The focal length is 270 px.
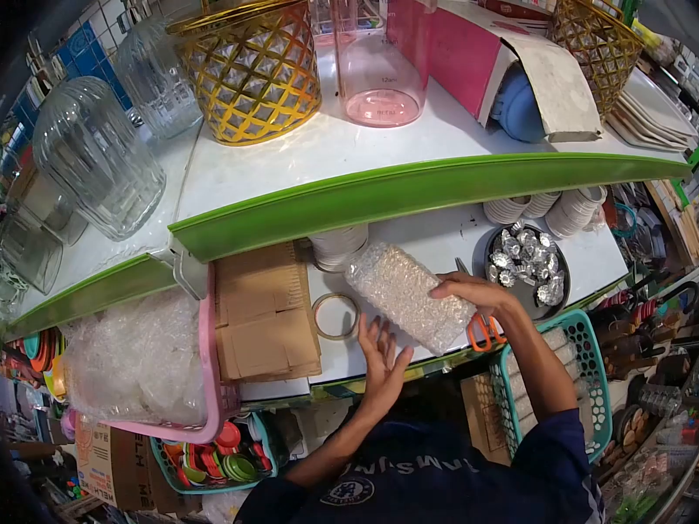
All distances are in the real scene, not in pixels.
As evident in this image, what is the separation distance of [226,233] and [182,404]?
37.4cm

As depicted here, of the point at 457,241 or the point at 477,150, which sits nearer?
the point at 477,150

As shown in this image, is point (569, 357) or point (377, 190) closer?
point (377, 190)

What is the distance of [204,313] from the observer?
34.7 cm

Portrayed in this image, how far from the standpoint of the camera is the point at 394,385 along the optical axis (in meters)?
0.330

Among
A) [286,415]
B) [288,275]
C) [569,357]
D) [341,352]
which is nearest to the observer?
[288,275]

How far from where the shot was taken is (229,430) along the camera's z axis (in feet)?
1.890

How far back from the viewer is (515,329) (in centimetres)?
33.0

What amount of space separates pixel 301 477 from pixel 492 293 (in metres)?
0.405

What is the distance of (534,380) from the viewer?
0.303 meters

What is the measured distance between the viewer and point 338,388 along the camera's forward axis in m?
0.546

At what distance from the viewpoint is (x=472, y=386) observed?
582 millimetres

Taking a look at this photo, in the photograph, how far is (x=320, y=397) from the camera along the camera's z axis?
53.9 centimetres

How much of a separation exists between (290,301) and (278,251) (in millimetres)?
85

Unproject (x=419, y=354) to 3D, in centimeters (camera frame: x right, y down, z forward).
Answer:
(12.3, 16.4, 44.4)

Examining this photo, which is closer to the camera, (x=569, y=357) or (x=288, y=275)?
(x=288, y=275)

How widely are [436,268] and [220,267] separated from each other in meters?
0.397

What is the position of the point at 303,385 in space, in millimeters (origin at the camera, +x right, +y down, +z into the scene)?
(-85, 219, 434)

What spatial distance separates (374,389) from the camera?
340 millimetres

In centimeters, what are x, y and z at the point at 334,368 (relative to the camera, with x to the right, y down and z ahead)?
(-2.8, 18.6, 44.1)

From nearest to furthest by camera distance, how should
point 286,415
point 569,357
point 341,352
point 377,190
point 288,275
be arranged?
point 377,190 < point 288,275 < point 341,352 < point 569,357 < point 286,415

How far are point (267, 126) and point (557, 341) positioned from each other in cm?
78.9

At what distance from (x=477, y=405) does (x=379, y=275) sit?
0.492 m
